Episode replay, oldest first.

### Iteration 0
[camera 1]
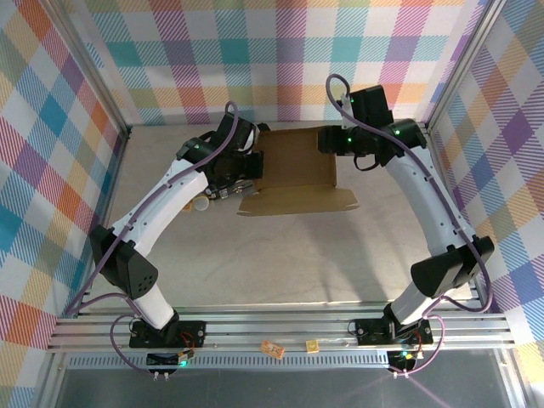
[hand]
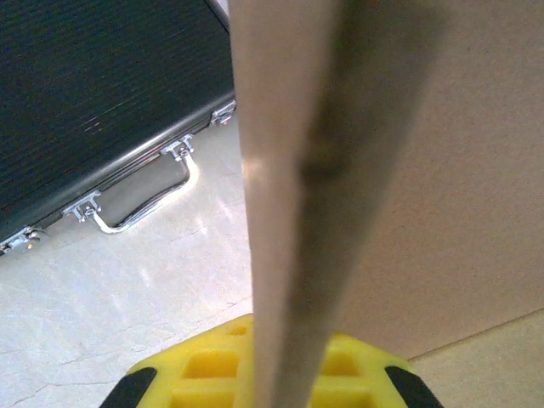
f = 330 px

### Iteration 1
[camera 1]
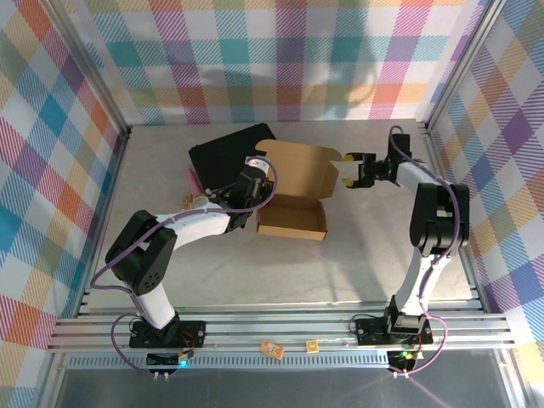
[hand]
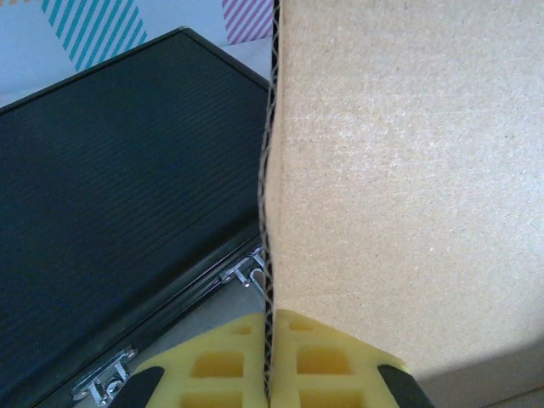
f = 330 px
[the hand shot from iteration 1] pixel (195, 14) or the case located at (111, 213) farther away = Pixel (195, 14)
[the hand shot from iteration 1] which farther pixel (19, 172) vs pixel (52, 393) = Pixel (19, 172)
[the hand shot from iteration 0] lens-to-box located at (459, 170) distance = 10 cm
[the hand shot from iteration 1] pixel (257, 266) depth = 20 cm
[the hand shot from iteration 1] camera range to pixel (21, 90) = 37 cm
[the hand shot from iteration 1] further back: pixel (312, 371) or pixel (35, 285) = Pixel (35, 285)
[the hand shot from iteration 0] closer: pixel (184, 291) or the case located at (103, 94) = The case located at (103, 94)
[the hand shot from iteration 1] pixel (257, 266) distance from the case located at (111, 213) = 9 cm
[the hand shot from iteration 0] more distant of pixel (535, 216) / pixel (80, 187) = Pixel (80, 187)
